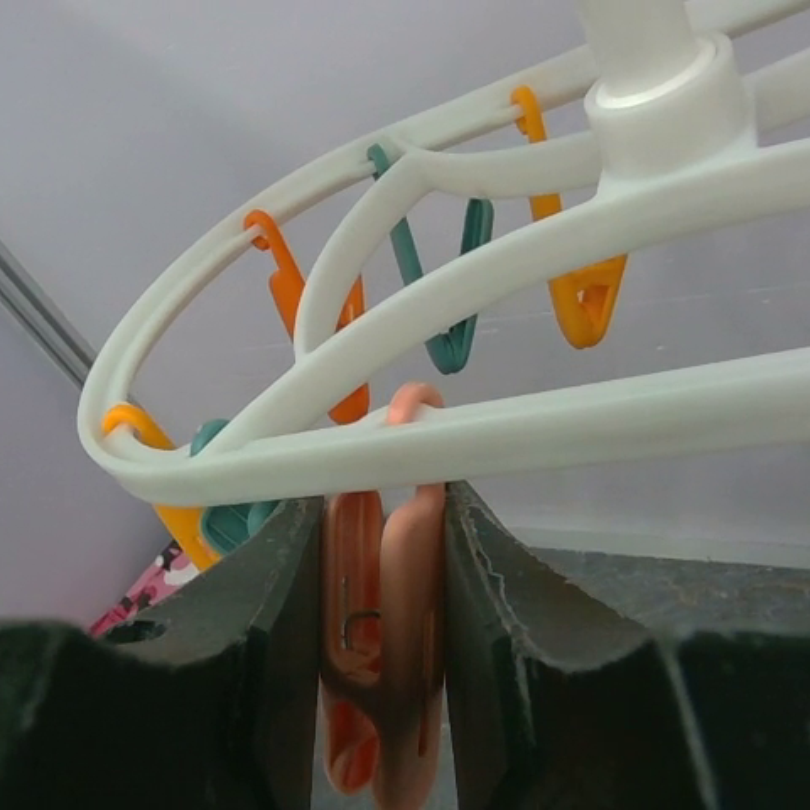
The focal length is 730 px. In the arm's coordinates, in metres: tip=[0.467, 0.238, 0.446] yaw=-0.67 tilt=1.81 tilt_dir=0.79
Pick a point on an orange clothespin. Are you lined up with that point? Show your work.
Orange clothespin: at (387, 625)
Where the gripper would land if lowered vertically: (383, 489)
Offset right in the image ~ 0.001 m
Offset up in the image ~ -0.035 m
Image right, in the arm's axes = (cos(yaw), sin(yaw)) = (cos(-0.67), sin(-0.67)) = (0.784, -0.621)
Image up, in the arm's axes = (-sin(yaw), cos(yaw)) = (0.621, 0.784)
Move = offset right * image right + offset up * image up = 0.001 * (0.784, -0.621) + (-0.035) * (0.621, 0.784) = (-0.021, -0.028) m
New position = tip + move = (0.467, 0.238) + (-0.021, -0.028) = (0.446, 0.210) m
Distance to move = sqrt((-0.021)**2 + (-0.028)**2) = 0.035 m
Lined up (within 0.02 m)? 0.035 >= 0.02, so no
